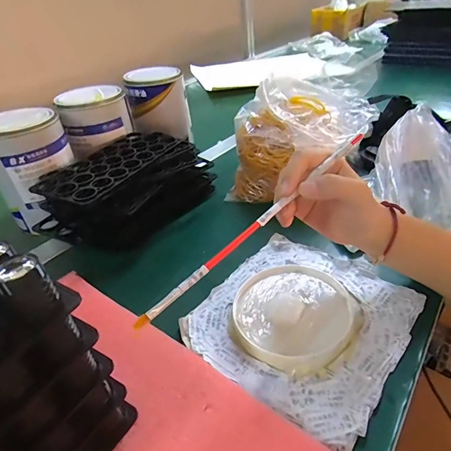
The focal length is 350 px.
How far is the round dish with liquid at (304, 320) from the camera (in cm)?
36.1
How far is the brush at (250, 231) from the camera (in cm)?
28.1
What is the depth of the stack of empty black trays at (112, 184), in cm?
51.0
